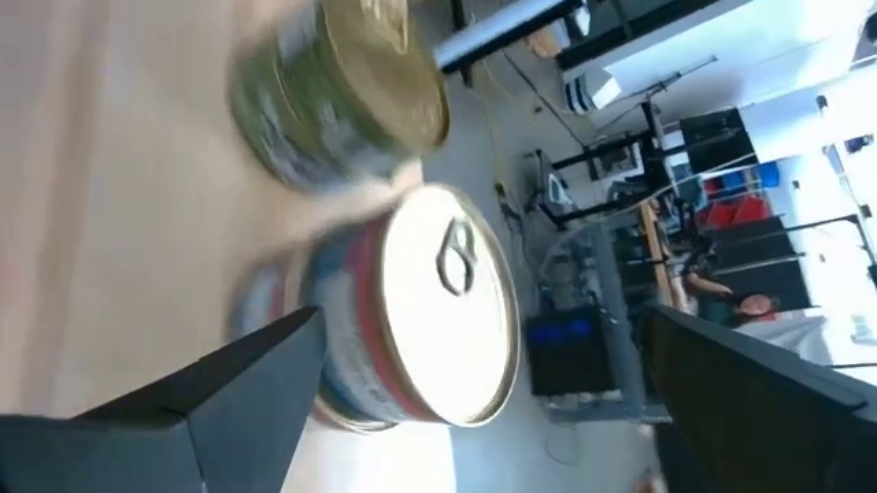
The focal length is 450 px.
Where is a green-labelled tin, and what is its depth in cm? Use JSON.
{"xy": [339, 100], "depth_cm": 17.8}
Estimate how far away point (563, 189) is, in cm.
370.7
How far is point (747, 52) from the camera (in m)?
4.671
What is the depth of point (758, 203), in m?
4.796
